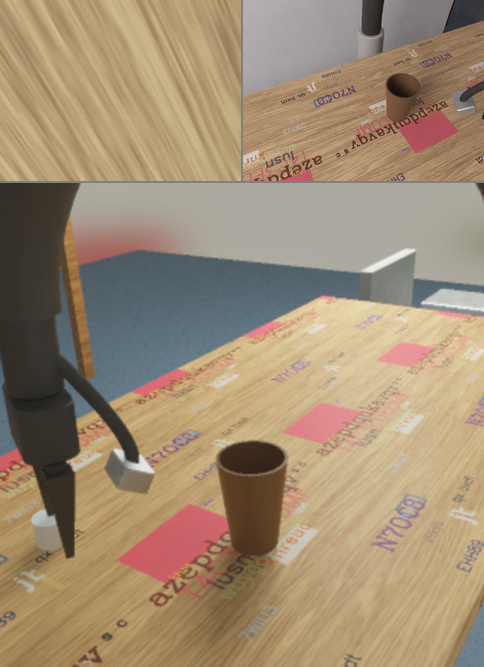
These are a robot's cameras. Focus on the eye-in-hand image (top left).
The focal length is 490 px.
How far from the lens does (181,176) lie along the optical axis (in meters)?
0.107

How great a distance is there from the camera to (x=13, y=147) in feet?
0.332

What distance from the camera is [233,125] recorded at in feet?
0.336

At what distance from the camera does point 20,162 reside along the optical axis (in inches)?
4.05

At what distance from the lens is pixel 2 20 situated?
0.293 feet

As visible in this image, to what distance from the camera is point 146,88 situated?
0.097 m
